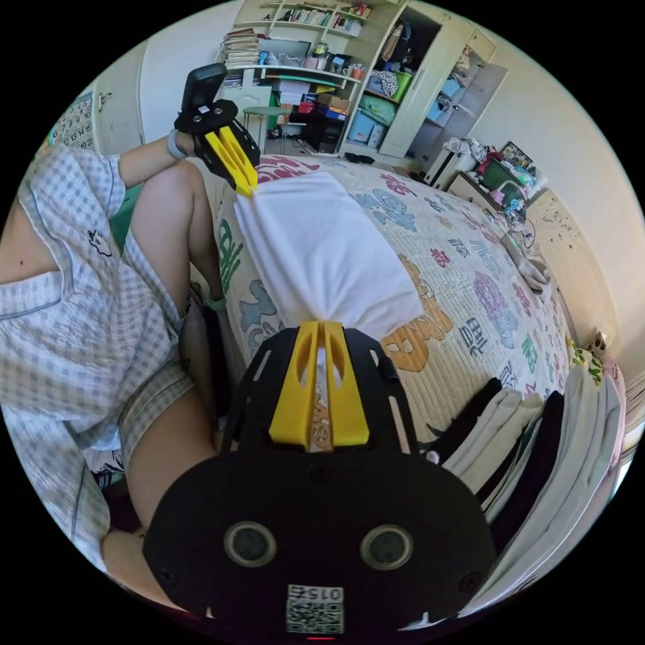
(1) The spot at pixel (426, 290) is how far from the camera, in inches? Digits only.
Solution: 11
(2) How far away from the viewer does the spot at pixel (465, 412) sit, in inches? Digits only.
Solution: 8
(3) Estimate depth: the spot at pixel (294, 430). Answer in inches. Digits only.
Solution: 2
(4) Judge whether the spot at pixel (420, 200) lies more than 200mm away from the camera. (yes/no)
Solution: yes
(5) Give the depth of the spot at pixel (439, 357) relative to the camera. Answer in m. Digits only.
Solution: 0.23
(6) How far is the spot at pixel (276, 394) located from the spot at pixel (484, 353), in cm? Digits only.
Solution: 35
